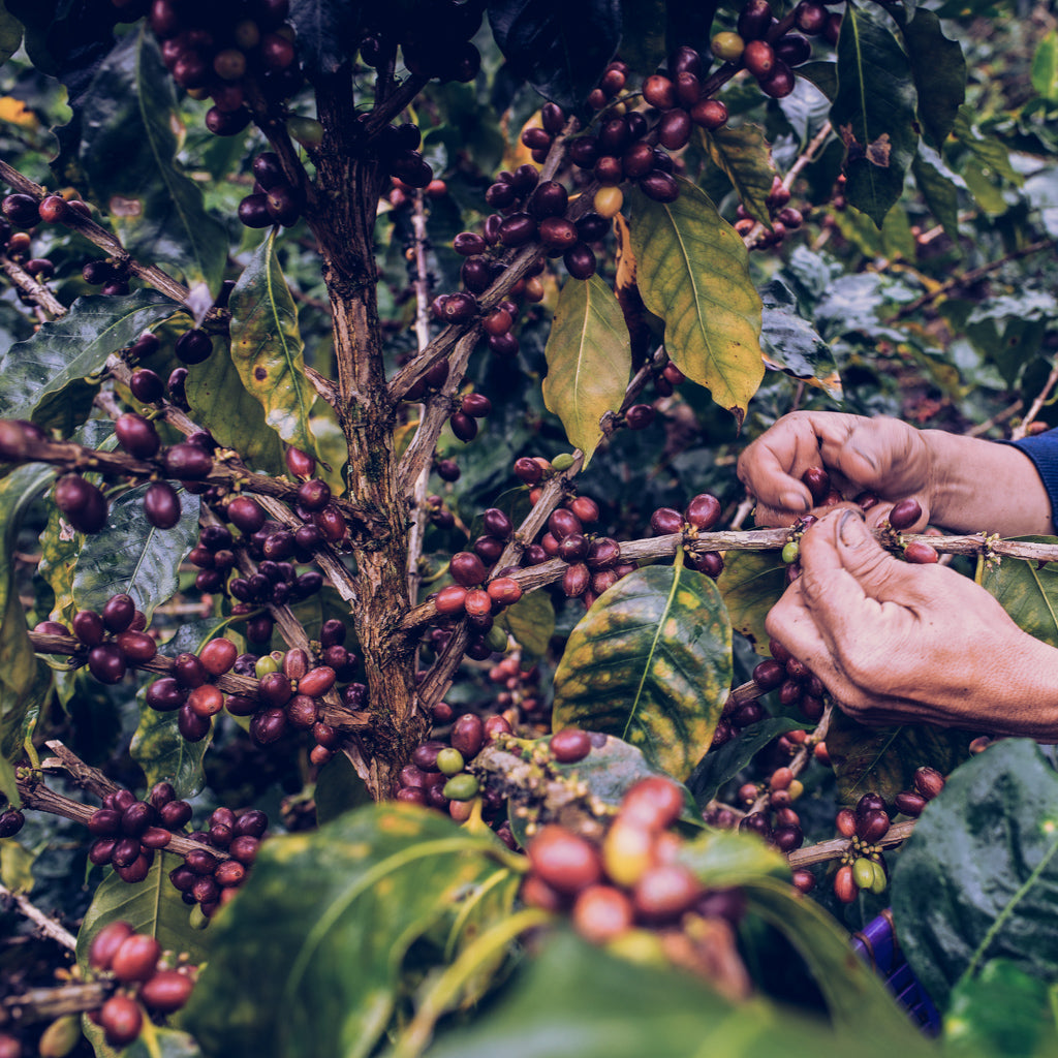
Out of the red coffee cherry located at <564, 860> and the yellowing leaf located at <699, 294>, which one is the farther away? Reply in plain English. In terms of distance to the camera, between the red coffee cherry located at <564, 860> and the yellowing leaf located at <699, 294> the larger belongs to the yellowing leaf.
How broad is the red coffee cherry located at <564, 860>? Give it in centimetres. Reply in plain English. The estimated width of the red coffee cherry located at <564, 860> is 1.2 centimetres.
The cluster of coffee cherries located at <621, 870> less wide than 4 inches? yes
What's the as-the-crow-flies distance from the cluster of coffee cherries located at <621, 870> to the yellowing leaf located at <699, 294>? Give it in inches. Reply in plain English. From the cluster of coffee cherries located at <621, 870> to the yellowing leaf located at <699, 294> it is 9.2 inches.
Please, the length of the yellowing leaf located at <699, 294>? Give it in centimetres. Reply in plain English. The estimate for the length of the yellowing leaf located at <699, 294> is 8.6 centimetres.
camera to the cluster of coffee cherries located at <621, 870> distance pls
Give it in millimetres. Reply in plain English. The range from the camera to the cluster of coffee cherries located at <621, 870> is 181 millimetres.
